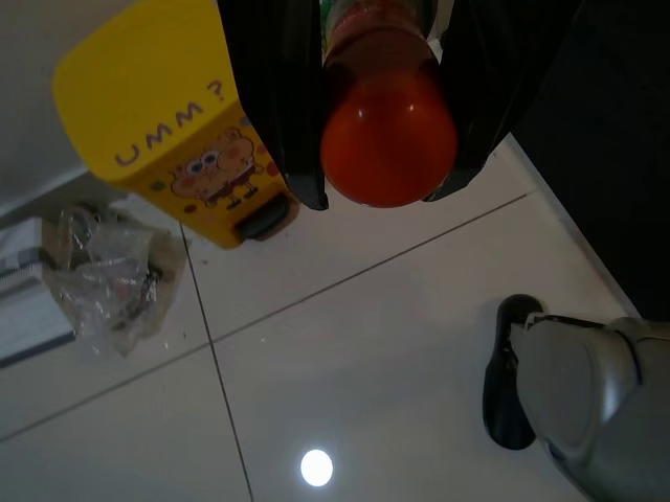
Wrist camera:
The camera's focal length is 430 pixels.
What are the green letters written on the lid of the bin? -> The letters on the lid are dark, not green, and they look like "UMM?".
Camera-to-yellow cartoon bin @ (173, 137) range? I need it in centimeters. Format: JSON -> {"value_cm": 35.9}
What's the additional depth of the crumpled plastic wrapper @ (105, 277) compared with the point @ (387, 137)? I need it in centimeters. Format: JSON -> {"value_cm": 47.1}
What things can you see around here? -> I can see a yellow bin with a cartoon on it, a red-ended object in a black gripper, a clear plastic bag, a white object at the left edge, a grey object with a black foot-like part, and a pale tiled floor.
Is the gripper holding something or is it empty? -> The gripper is holding an object with a rounded red end between its jaws.
